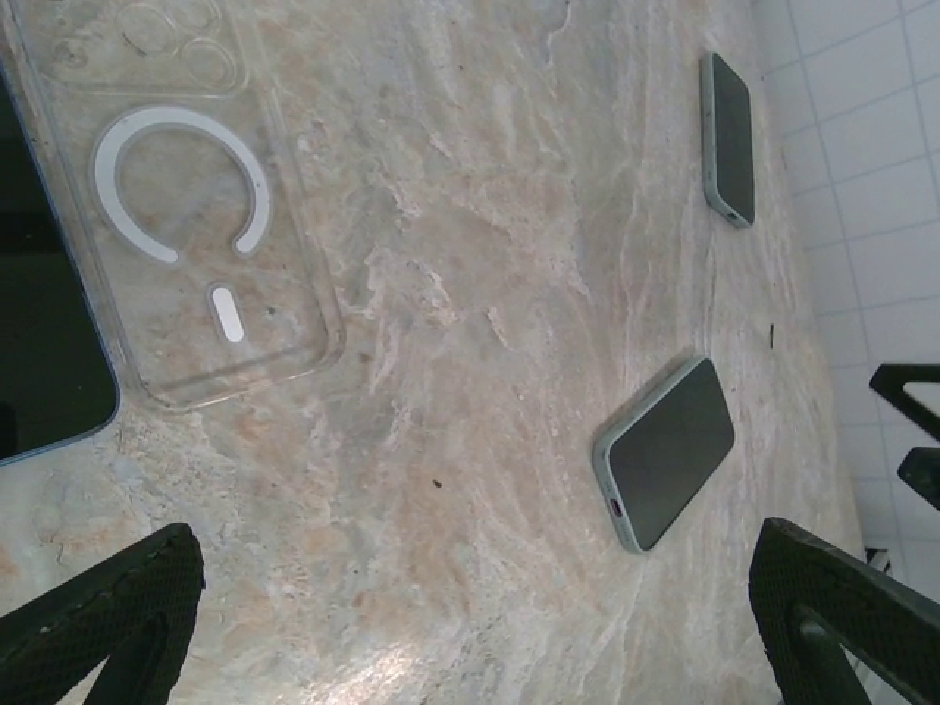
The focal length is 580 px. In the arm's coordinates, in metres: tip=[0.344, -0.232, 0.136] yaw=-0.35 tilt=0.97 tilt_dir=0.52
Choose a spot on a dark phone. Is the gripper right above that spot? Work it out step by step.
Dark phone: at (44, 309)
Going straight down, the gripper lands at: (209, 517)
Gap right in the picture ≈ -0.051 m
Gap up in the picture ≈ 0.059 m
Picture right, in the arm's axes = (cos(yaw), sin(yaw)) = (cos(-0.35), sin(-0.35)) = (0.939, -0.343)
Picture up, in the arm's axes = (-sin(yaw), cos(yaw)) = (0.343, 0.939)
Move = gap right * picture right + gap up * picture up = -0.051 * (0.939, -0.343) + 0.059 * (0.343, 0.939) = (-0.028, 0.073) m
New position = tip + move = (0.344, -0.232) + (-0.028, 0.073) = (0.316, -0.159) m
Length of the move = sqrt((-0.028)^2 + 0.073^2) = 0.078 m
Lined up (within 0.02 m)? 0.078 >= 0.02, so no
